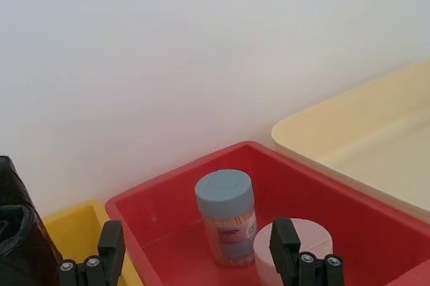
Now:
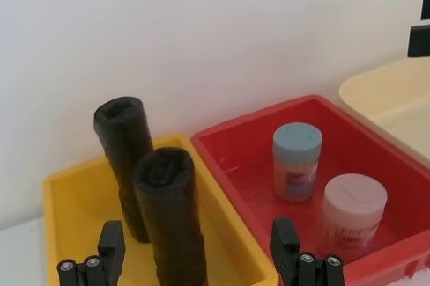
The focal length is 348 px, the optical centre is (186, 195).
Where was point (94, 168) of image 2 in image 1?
out of view
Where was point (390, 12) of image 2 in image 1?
[312, 55]
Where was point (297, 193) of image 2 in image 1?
[237, 254]
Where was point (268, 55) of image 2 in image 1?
[189, 106]
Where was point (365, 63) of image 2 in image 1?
[299, 108]
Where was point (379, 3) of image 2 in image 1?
[298, 46]
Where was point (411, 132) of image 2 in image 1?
[361, 171]
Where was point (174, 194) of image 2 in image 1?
out of view
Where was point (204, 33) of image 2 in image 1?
[109, 86]
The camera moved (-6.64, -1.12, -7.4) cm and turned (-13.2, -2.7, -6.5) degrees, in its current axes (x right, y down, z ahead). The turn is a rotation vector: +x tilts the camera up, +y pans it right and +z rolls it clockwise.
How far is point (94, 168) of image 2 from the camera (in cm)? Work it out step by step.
In image 1: out of view, so can't triangulate
Estimated depth ≈ 40.8 cm
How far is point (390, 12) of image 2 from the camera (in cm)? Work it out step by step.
In image 1: (312, 55)
Lens distortion: small
Corrected for the turn = (312, 55) rotated by (13.2, 2.7, 6.5) degrees = (371, -34)
Parallax in y = -34 - 12 = -46 px
Pixels from centre = -34 - 195 = -229 px
Depth = (focal length × move down - pixels from centre × move ahead) / parallax = (348 × (-1.12) - (-229) × (-7.4)) / (-46) = (-389.76 - 1694.6) / (-46) = -2084.36 / (-46) = 45.3 cm
